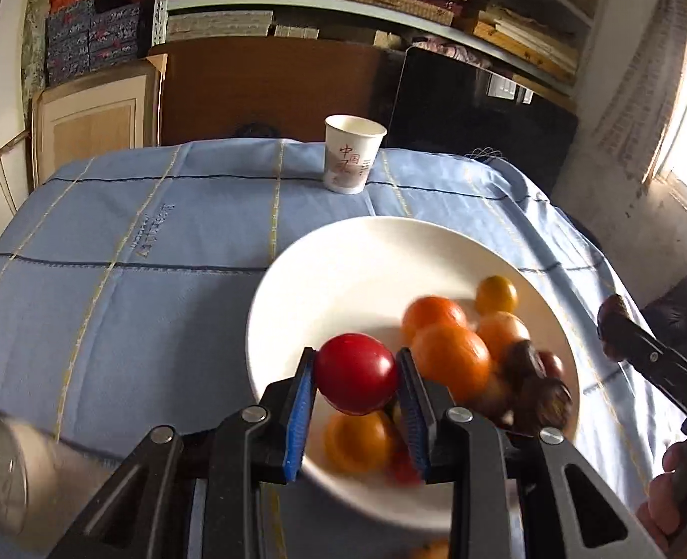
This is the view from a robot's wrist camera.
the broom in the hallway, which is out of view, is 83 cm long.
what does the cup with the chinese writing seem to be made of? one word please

paper

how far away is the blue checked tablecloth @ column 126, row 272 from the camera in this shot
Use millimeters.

224 mm

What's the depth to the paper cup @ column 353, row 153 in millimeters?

325 mm

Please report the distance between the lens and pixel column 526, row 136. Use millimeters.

1094 mm

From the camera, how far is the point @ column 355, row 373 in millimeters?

102 mm

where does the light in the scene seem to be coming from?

it looks like daylight coming in from the window on the right.

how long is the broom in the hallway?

the broom in the hallway is 83 cm long.

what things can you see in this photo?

there's a gripper holding a round red item, a white plate with fruit on it, a cup, a blue cloth, and some shelves and boards in the back.

